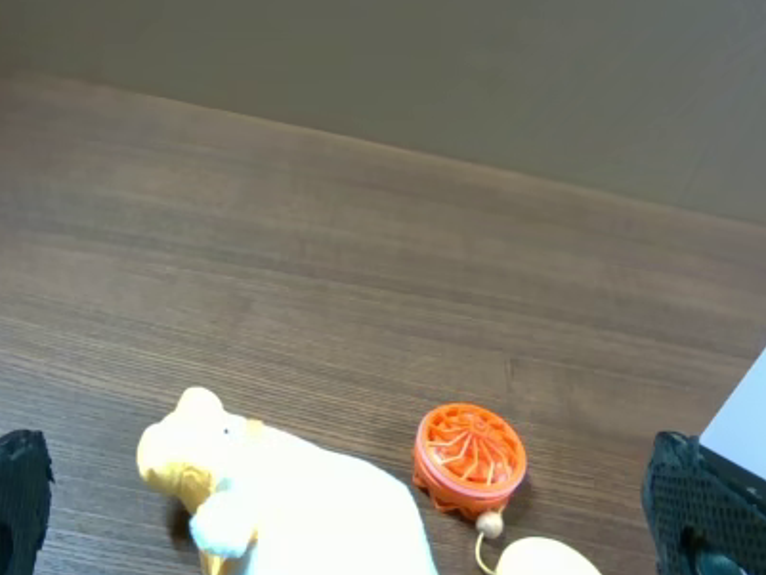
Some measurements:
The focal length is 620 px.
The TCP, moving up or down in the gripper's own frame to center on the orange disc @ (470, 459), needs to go 0.142 meters down.
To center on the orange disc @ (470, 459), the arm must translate right.
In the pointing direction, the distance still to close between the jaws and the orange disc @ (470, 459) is 0.140 meters.
